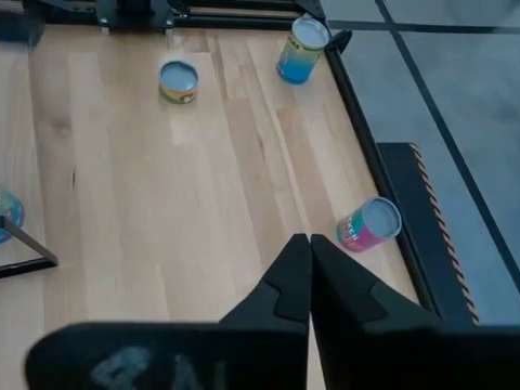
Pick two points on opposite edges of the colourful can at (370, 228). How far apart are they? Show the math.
True size ≈ 5.7 cm
Opposite edges: (357, 209), (380, 242)
Apparent size = √((380 - 357)² + (242 - 209)²) = 40 px
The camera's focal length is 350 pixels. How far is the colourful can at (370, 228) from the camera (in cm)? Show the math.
Distance = focal length · true size / apparent size = 350 · 5.7 / 40 = 49.9 cm
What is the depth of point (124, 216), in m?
0.490
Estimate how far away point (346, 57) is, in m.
2.013
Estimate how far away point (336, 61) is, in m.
0.713
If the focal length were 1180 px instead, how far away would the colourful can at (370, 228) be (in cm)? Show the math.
Distance = focal length · true size / apparent size = 1180 · 5.7 / 40 = 168.2 cm
